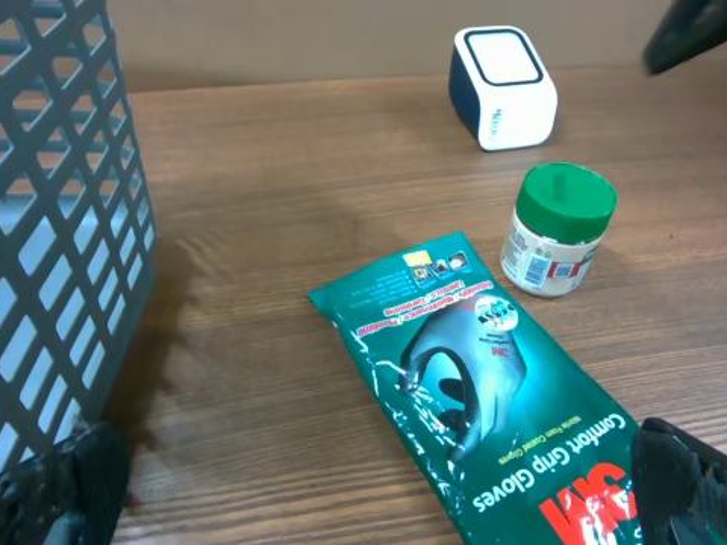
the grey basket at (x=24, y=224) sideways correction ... 141 millimeters left.
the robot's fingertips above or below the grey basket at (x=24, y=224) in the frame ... Below.
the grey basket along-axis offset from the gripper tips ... 111 millimeters.
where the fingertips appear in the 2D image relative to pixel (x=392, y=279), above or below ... Below.
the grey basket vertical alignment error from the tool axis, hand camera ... 5 millimeters up.
